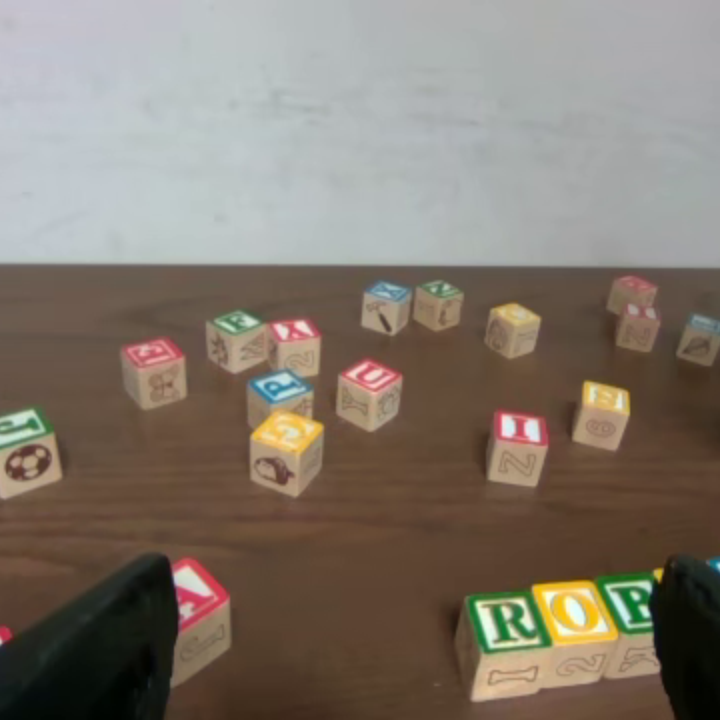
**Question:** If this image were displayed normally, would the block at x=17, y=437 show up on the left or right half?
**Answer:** left

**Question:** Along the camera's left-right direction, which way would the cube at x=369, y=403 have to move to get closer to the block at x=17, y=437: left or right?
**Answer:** left

